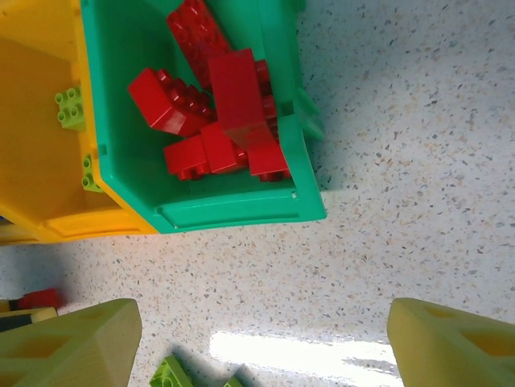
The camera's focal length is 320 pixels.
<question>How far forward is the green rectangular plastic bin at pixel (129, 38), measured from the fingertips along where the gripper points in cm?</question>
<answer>16.2 cm</answer>
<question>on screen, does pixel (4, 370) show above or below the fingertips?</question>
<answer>below</answer>
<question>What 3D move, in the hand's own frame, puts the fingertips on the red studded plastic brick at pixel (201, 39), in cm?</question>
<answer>4.2 cm left, then 7.4 cm up, then 17.8 cm forward</answer>
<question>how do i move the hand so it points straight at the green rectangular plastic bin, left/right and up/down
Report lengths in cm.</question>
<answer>8.7 cm left, then 7.5 cm up</answer>
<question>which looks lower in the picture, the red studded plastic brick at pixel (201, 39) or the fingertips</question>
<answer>the fingertips</answer>
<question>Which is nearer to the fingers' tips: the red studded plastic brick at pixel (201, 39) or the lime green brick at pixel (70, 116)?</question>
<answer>the red studded plastic brick</answer>
